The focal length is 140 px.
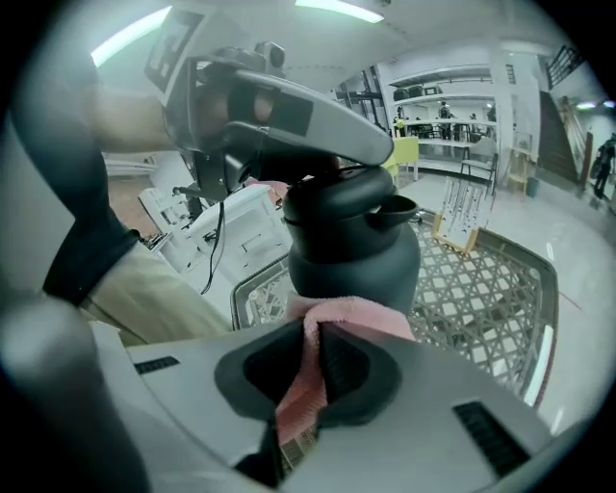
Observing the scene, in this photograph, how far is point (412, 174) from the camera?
2.317 m

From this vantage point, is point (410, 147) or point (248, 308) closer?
point (248, 308)

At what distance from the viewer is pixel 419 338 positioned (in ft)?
0.577

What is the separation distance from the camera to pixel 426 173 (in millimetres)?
2184

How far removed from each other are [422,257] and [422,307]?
0.412 feet

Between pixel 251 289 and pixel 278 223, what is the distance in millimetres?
667

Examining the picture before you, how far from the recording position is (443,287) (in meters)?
0.216

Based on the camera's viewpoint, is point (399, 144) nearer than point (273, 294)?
No

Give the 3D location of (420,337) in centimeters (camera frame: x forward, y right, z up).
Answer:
(17.6, 17.2, -14.4)

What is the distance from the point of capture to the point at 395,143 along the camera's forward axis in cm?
153.8

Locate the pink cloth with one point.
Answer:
(331, 312)

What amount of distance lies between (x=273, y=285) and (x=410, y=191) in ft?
7.755

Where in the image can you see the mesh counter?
[482,279]

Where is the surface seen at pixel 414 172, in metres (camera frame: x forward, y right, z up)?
(2.059, 1.793, 1.293)

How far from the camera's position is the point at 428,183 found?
6.132ft

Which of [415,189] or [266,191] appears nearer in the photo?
[266,191]

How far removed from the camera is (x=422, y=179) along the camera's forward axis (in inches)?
80.47

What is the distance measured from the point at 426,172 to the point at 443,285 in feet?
10.514

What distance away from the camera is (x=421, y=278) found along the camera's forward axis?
0.250 metres
